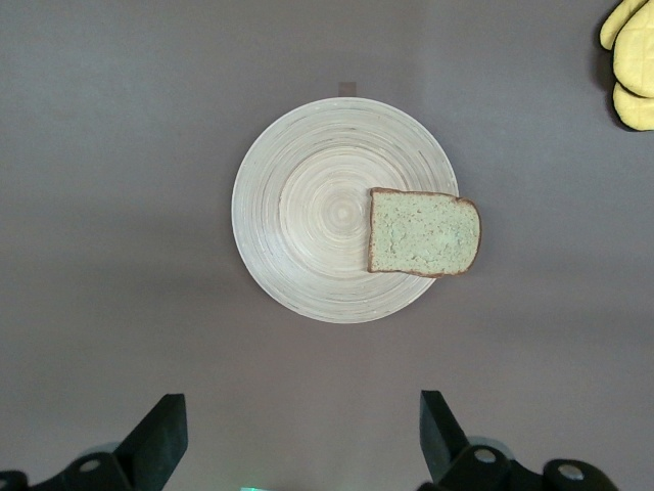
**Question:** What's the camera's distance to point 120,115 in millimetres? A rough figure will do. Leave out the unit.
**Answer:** 537

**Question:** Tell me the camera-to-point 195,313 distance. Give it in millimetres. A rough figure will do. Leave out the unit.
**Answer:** 597

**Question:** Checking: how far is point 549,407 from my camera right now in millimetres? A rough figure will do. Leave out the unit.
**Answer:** 622

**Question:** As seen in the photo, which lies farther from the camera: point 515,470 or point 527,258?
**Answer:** point 527,258

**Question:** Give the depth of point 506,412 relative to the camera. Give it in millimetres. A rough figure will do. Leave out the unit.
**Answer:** 625

